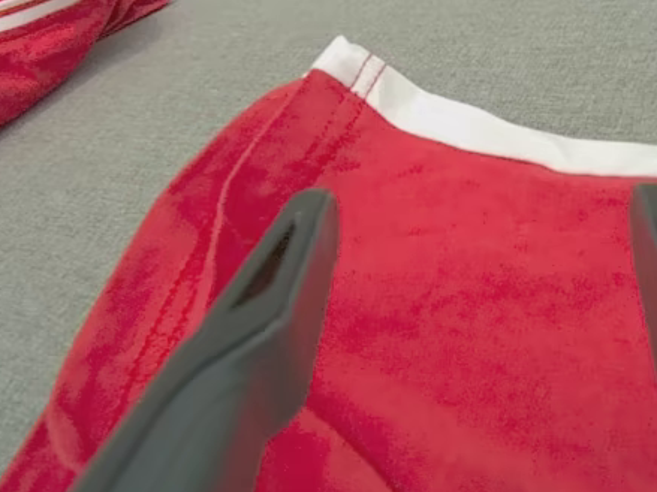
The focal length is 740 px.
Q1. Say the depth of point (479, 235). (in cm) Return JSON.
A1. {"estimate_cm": 17.3}

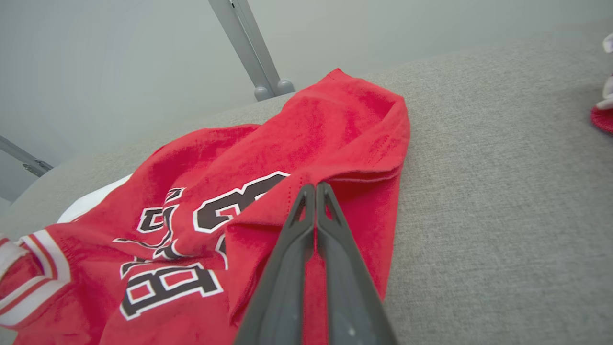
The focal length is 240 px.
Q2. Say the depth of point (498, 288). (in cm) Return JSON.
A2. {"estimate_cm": 11.1}

